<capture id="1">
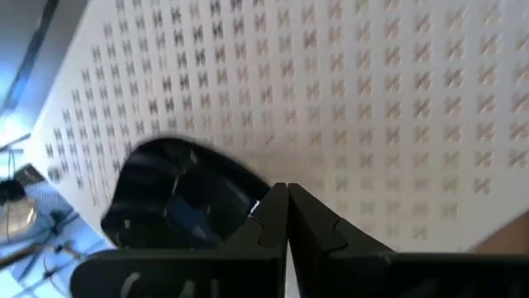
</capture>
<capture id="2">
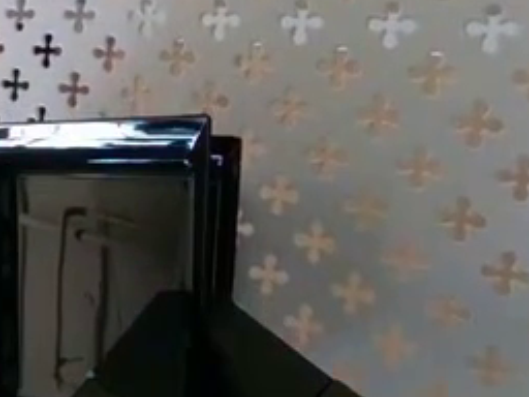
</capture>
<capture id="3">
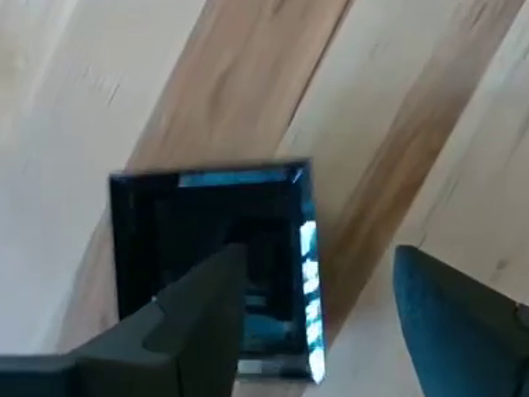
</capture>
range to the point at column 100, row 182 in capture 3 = 15.7 centimetres
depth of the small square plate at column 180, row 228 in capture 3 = 14.3 centimetres
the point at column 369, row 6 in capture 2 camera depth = 12.1 centimetres
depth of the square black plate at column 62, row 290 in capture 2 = 12.9 centimetres
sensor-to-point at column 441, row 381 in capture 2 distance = 12.1 centimetres
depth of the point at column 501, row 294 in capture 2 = 11.8 centimetres
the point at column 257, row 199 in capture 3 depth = 13.6 centimetres
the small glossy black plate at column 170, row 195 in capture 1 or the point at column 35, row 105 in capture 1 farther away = the point at column 35, row 105 in capture 1
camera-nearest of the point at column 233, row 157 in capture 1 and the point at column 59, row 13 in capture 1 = the point at column 233, row 157 in capture 1
